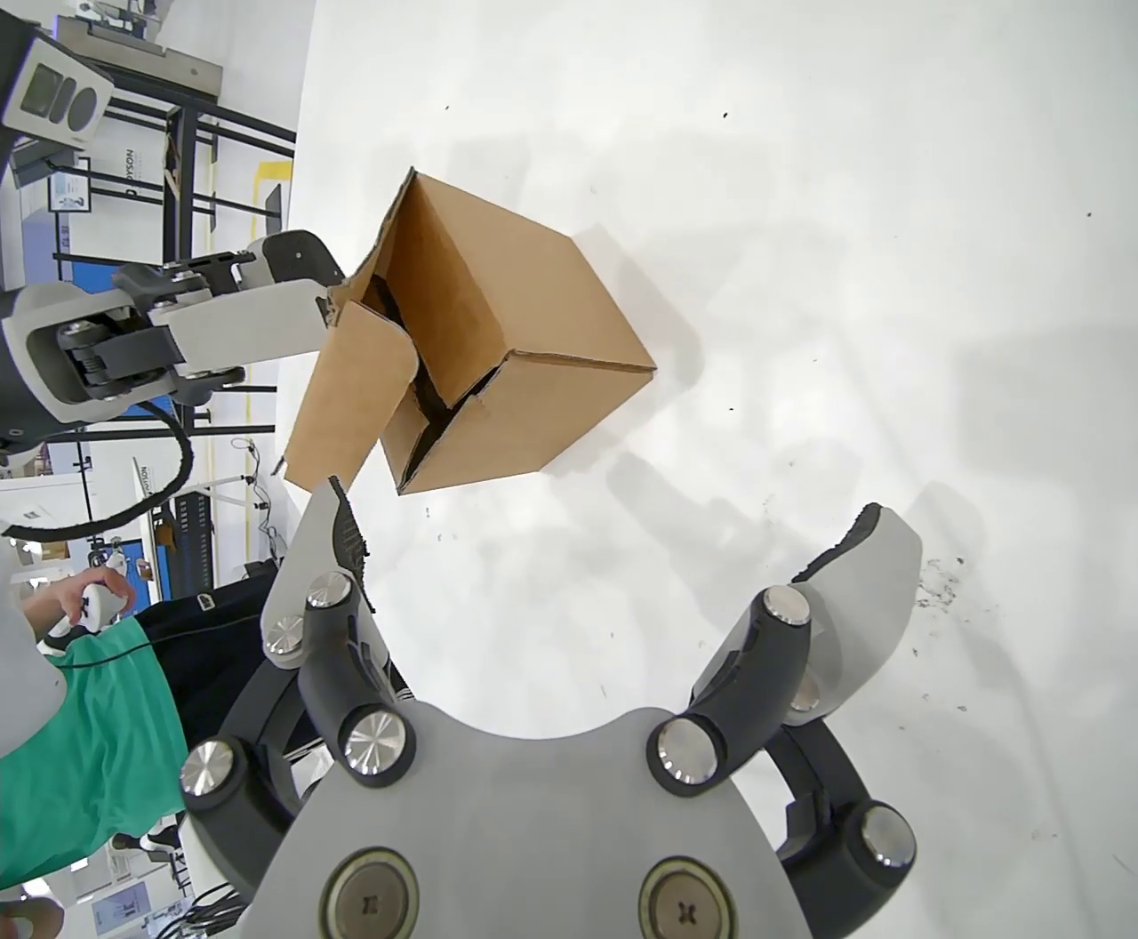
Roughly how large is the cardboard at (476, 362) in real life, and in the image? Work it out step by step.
Actual size ~ 11.7 cm
Edges: (420, 491), (538, 225)
Size in pixels = sqrt((538 - 420)**2 + (491 - 225)**2) = 291 px
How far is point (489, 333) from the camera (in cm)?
12.3
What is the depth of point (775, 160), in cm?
13.5
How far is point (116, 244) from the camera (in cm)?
260.5
